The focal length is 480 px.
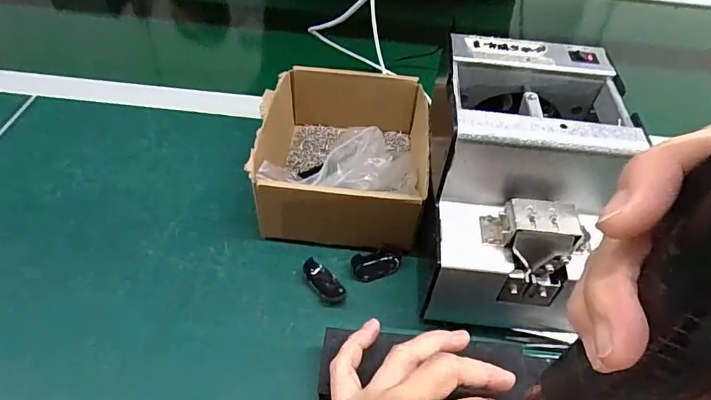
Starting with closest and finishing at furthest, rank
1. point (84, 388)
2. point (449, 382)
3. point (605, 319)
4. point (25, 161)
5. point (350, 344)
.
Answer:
point (605, 319)
point (449, 382)
point (350, 344)
point (84, 388)
point (25, 161)

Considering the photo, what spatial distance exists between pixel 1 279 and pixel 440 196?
0.361m

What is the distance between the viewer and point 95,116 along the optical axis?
1.790 ft

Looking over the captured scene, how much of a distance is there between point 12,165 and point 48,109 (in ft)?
0.294

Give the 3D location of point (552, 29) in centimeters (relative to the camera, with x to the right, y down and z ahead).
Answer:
(46.0, -39.9, 111.8)

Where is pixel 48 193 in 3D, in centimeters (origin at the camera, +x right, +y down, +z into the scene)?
(-29.5, -0.7, 45.8)

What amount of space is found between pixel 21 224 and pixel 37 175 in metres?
0.065

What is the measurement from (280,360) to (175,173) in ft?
0.753

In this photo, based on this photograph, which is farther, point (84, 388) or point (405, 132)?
point (405, 132)

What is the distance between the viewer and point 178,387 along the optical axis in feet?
1.101

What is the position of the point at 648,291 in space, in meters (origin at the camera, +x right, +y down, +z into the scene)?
(0.092, 0.029, 0.151)

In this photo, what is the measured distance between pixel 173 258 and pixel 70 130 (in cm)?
23.2

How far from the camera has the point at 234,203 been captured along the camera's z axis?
451 millimetres

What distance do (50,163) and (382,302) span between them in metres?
0.368

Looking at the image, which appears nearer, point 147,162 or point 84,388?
point 84,388

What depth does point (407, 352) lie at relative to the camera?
11.13 inches

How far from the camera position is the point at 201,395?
331 mm

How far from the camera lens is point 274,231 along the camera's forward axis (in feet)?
1.346

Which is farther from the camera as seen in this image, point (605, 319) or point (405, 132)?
point (405, 132)

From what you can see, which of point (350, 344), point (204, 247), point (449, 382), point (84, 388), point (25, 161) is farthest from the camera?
point (25, 161)

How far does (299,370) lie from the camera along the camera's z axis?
348mm

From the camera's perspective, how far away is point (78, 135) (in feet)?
1.713

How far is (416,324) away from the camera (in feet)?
1.230
